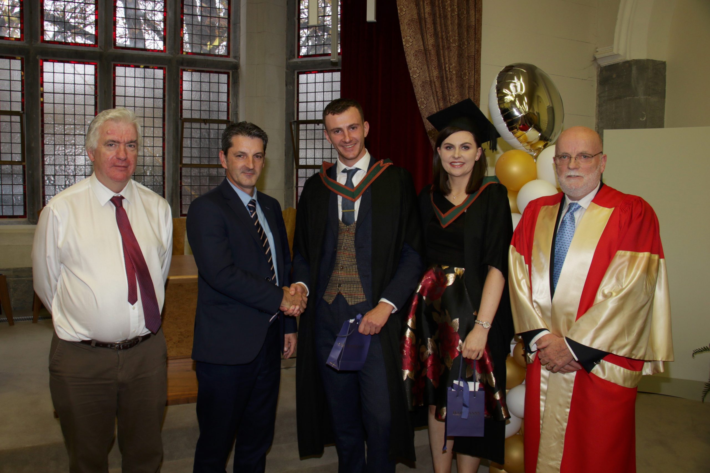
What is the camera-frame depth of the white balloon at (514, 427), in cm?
253.9
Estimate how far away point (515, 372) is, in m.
2.664
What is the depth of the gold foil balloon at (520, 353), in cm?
260.9
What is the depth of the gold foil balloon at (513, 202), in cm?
304.1
